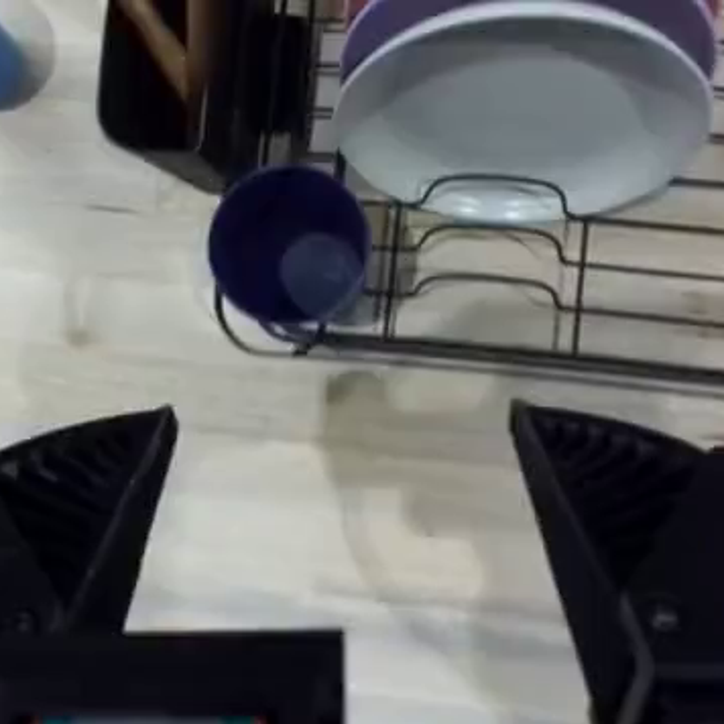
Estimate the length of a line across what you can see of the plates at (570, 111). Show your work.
True size ~ 17.0 cm
Edge pixels: (334, 111), (710, 111)
Apparent size = 710 - 334 = 376 px
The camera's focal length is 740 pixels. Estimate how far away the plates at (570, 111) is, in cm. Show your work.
Depth = focal length * true size / apparent size = 740 * 17.0 / 376 = 33.5 cm
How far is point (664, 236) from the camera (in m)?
0.440
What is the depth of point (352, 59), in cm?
34.9
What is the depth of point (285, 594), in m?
0.461
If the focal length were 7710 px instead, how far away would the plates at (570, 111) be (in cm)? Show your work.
Depth = focal length * true size / apparent size = 7710 * 17.0 / 376 = 348.6 cm
